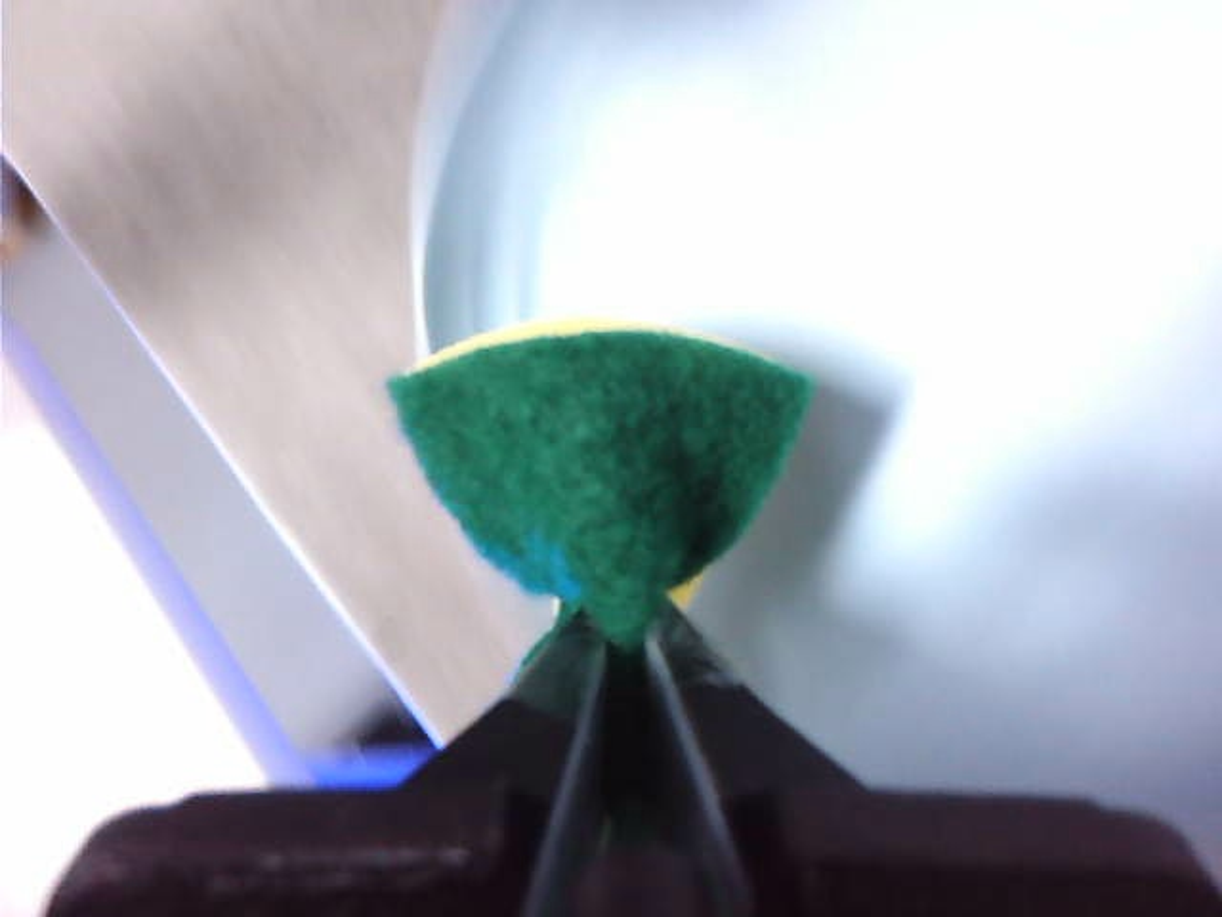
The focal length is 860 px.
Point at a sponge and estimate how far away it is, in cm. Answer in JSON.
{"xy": [604, 457], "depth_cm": 12.6}
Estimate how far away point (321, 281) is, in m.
0.295
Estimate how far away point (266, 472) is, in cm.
28.5
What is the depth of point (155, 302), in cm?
31.4
